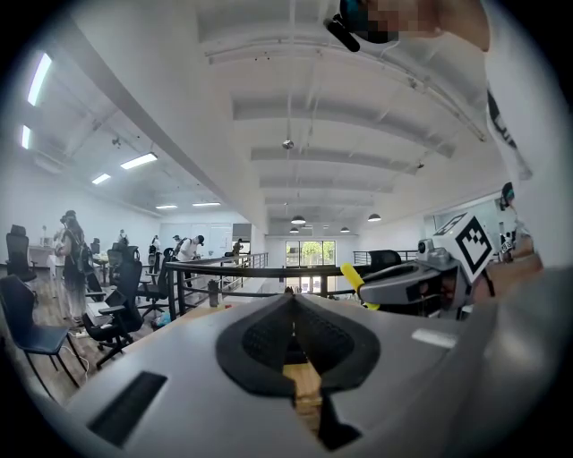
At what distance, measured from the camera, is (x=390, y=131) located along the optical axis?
210.3 cm

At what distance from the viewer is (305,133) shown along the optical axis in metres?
2.738

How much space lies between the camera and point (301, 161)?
3.698 metres

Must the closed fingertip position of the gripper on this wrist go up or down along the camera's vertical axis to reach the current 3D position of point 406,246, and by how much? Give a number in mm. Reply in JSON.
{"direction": "down", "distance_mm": 691}

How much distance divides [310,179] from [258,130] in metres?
2.638

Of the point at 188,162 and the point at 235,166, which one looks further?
the point at 235,166

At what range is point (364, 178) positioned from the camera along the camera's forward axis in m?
4.465

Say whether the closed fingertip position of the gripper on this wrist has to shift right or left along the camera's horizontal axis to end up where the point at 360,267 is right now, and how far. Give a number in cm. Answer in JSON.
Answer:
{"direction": "right", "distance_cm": 66.6}

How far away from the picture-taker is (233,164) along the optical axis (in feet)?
8.314

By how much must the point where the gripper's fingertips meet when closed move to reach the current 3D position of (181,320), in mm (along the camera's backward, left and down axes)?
(-460, 627, 492)

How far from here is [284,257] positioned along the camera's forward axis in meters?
6.215

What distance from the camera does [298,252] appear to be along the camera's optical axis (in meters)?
6.234

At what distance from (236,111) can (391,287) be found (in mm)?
3172

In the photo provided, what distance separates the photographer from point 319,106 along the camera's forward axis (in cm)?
197.9

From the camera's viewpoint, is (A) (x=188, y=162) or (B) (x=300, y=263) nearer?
(A) (x=188, y=162)

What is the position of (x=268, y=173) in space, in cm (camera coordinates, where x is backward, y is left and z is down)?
(-445.2, 67.6, -184.8)

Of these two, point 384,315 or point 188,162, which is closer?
point 384,315

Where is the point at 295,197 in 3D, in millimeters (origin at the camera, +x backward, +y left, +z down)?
(-5763, -353, -1312)

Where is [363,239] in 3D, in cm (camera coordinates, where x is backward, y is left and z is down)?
(-619.8, -379.3, 59.6)

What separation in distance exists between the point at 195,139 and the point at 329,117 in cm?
230.7

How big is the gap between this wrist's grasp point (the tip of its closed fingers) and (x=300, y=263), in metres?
6.287

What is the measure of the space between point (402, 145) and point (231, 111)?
13.639 feet

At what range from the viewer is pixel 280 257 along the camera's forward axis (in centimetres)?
620.9

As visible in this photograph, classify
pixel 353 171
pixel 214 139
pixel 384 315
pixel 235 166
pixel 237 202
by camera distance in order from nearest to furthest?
pixel 384 315
pixel 214 139
pixel 235 166
pixel 237 202
pixel 353 171

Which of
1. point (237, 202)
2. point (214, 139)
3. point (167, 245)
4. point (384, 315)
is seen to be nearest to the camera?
point (384, 315)

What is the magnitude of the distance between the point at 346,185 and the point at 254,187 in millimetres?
3380

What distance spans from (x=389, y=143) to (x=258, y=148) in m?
3.507
